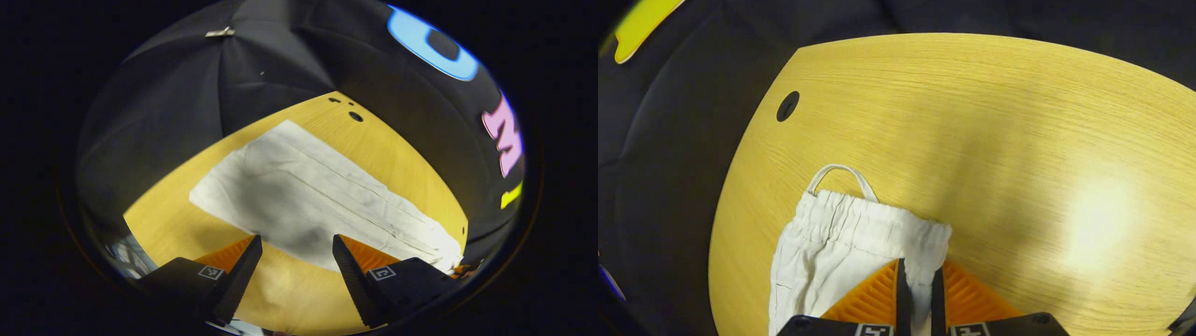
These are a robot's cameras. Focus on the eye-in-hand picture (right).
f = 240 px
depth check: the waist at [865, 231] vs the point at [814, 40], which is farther The point at [814, 40]
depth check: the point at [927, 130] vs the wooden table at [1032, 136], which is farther The point at [927, 130]
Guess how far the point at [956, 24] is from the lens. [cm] ~40.5cm
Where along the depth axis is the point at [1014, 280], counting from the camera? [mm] ~109mm
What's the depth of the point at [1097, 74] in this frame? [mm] ~112mm
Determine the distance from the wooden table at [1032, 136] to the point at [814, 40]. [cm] ~51.2cm
